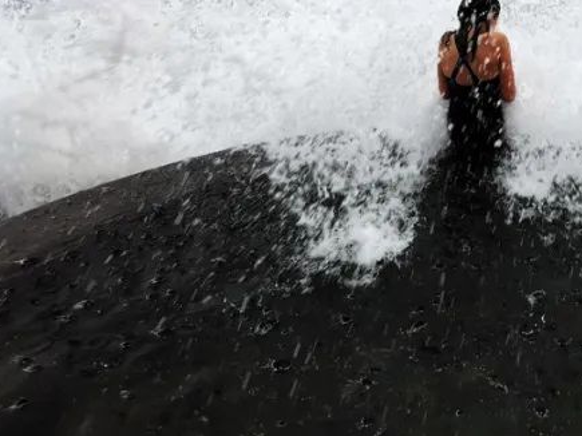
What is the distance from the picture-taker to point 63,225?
17.8 ft

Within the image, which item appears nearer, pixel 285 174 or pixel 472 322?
pixel 472 322

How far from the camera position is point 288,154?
626cm

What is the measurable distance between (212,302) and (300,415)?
1.09 metres

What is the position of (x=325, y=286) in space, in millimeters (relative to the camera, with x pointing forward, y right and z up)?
(4330, 201, -362)

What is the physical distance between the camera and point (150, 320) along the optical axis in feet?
13.7

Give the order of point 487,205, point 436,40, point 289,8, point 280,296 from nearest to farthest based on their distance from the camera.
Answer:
point 280,296, point 487,205, point 436,40, point 289,8

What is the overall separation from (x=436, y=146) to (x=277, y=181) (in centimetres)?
128

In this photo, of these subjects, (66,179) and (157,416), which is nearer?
(157,416)

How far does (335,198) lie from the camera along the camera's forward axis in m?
5.45

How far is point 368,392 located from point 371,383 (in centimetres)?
7

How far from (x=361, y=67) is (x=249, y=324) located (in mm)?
4027

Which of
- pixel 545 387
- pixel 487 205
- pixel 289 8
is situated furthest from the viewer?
pixel 289 8

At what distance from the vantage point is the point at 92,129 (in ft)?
26.1

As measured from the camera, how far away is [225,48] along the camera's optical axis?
884 cm

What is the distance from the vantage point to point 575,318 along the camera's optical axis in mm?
3783

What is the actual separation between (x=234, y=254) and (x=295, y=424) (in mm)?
1660

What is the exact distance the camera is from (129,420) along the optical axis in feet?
11.2

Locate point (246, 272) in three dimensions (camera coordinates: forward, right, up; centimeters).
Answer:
(457, -22, -29)

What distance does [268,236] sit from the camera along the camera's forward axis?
4995mm

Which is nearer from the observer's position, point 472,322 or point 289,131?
point 472,322

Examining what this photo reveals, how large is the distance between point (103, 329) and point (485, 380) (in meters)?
1.87

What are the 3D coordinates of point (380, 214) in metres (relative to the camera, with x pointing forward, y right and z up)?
(5.13, 0.59, 0.02)
